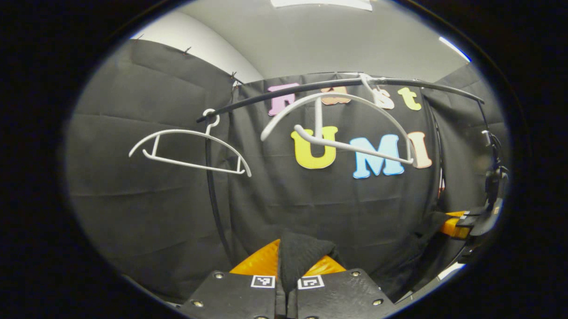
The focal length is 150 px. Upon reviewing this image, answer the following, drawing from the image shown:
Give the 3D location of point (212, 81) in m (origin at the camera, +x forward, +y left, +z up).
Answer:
(1.048, 0.637, 0.796)

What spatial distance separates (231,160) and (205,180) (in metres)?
0.29

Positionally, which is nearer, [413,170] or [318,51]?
[413,170]

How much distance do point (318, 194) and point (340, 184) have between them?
0.15 metres

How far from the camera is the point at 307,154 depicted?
3.191ft

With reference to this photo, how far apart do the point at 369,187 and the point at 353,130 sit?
44.5 cm

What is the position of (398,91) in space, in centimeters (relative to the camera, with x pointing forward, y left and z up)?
(82.3, -92.6, 64.1)

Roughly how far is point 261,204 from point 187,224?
20.69 inches

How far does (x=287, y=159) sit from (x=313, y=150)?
0.610ft

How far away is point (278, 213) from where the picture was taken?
0.91m

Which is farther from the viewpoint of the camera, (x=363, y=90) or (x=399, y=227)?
(x=363, y=90)

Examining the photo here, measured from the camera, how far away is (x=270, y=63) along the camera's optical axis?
7.195 feet

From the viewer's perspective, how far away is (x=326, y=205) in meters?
0.84

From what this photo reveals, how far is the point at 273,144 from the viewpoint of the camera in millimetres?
1078

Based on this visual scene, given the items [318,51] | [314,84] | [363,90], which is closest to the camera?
[314,84]

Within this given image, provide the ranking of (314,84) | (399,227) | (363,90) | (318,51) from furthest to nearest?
(318,51), (363,90), (399,227), (314,84)

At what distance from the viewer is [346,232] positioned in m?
0.75

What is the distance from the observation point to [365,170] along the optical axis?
2.706 feet

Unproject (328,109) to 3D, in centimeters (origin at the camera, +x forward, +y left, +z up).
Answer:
(102.1, -33.2, 42.8)

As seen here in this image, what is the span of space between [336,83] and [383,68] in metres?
2.77

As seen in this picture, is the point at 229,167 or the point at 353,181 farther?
the point at 229,167

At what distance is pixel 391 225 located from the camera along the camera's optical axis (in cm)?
66.0

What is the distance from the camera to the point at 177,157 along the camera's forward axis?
2.410ft
